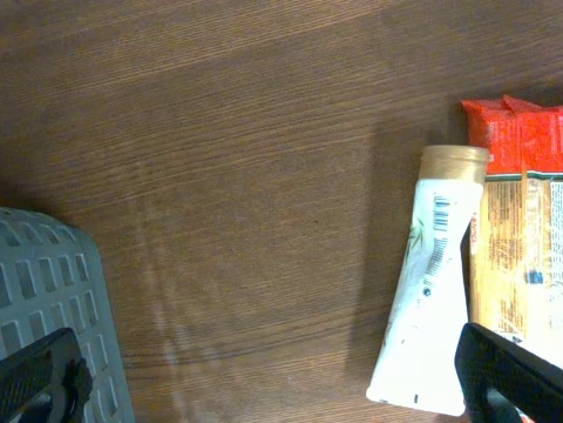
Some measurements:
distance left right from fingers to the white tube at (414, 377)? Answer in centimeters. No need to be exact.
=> right: 12 cm
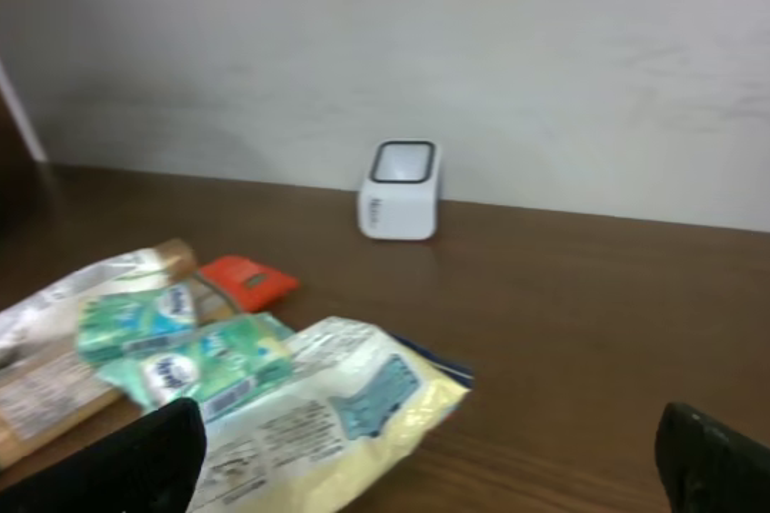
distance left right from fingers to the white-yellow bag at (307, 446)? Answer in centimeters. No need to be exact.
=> left: 7 cm
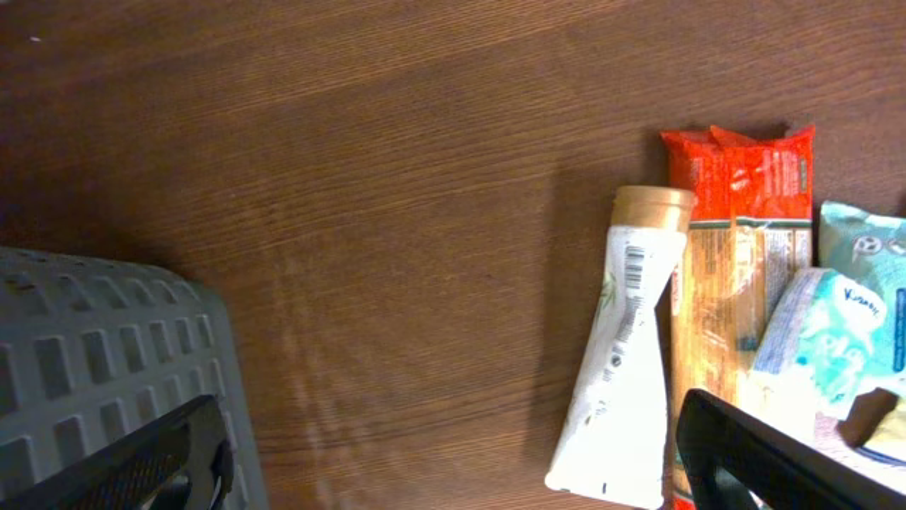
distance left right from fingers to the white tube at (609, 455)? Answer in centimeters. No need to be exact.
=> right: 10 cm
